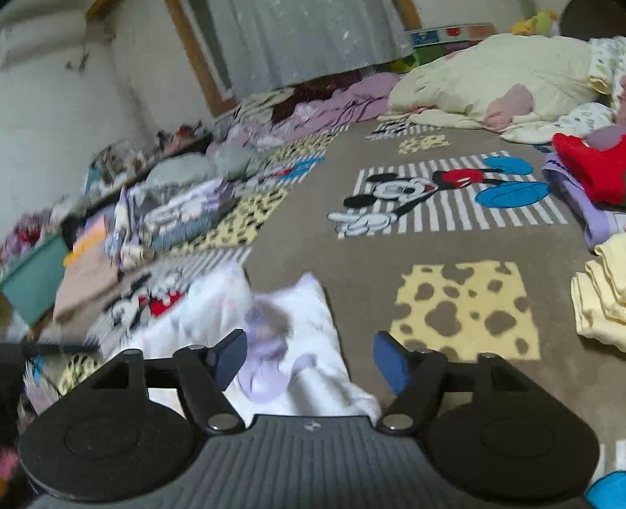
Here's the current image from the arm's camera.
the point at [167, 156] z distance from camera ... 1709 millimetres
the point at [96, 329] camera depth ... 486 millimetres
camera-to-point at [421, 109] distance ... 933 millimetres
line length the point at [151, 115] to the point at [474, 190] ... 2523 millimetres
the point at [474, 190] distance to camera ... 429 millimetres
